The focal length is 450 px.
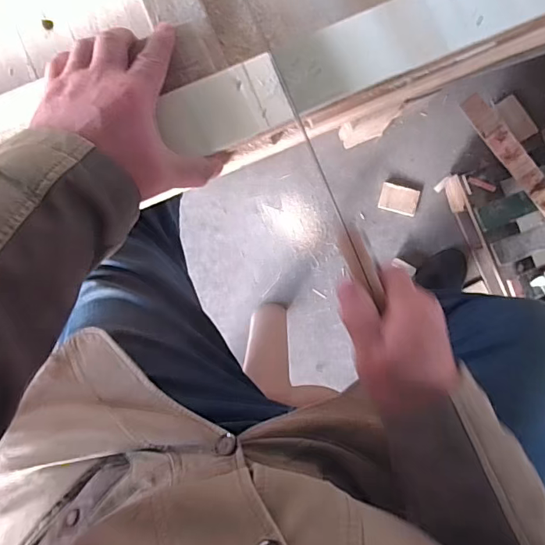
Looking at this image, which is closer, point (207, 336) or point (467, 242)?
point (207, 336)

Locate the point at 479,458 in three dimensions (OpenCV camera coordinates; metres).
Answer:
(0.141, 0.124, 0.310)

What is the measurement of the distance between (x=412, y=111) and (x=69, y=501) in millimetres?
923

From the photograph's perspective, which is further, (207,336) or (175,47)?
(207,336)

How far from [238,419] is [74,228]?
0.23 meters

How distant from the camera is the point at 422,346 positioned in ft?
1.06

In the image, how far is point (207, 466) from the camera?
1.317 feet

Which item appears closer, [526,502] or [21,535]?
[526,502]

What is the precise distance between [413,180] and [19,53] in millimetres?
785

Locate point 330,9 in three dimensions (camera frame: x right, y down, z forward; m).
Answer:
(0.054, -0.245, 0.394)

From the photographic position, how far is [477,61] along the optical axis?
39.3 cm

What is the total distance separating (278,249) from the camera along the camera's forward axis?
1024 millimetres

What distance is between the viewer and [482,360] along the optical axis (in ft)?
1.64

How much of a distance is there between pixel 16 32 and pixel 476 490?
0.54 metres

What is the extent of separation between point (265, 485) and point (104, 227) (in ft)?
0.68

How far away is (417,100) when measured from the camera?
37.01 inches

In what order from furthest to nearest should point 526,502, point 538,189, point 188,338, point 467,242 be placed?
1. point 467,242
2. point 538,189
3. point 188,338
4. point 526,502

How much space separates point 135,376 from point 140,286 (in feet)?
0.49

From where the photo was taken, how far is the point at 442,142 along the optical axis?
3.222 feet

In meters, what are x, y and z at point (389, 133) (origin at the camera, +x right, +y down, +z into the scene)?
(0.271, -0.321, 0.994)

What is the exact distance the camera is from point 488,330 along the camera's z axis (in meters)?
0.53

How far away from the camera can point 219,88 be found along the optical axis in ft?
1.18

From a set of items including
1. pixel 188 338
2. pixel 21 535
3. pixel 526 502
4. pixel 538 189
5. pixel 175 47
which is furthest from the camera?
pixel 538 189
